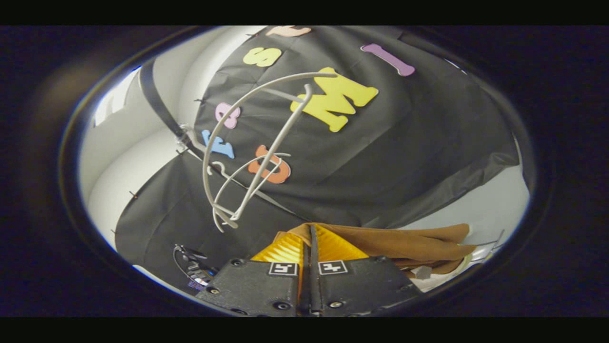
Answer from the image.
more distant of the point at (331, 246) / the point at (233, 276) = point at (331, 246)
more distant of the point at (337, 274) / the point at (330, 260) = point at (330, 260)
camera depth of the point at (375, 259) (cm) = 7.5
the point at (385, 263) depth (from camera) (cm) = 7.0
